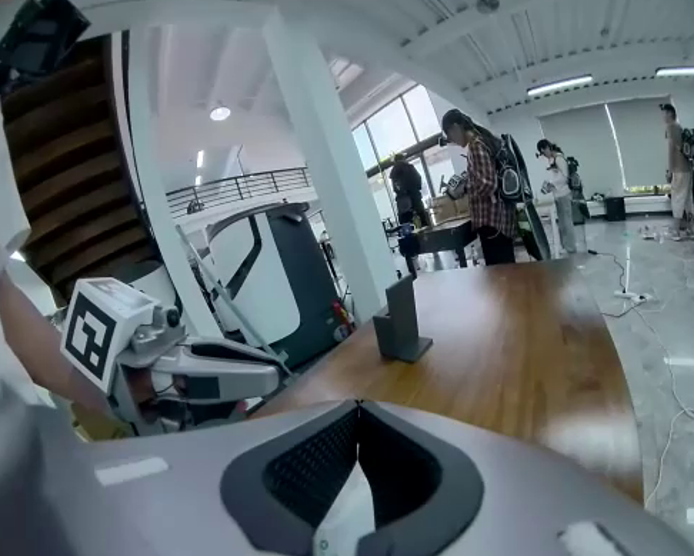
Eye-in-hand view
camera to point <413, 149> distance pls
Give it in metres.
5.824
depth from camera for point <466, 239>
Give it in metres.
1.315
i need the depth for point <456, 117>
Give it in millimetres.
1159
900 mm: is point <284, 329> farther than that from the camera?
Yes
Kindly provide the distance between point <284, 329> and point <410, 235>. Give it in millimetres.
1111
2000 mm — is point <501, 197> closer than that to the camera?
Yes
